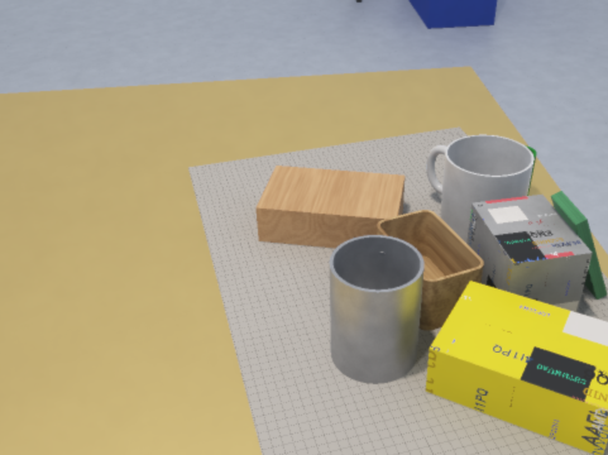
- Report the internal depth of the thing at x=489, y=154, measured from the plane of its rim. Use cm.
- 8.6 centimeters
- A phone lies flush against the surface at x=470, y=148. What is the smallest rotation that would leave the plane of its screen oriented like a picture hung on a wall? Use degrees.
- 0°
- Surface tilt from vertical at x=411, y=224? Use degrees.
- 0°
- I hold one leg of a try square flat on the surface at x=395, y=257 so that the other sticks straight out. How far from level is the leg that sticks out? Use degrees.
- 0°
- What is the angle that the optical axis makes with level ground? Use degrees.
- 34°
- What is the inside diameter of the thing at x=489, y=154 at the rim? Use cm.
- 8.9 centimeters
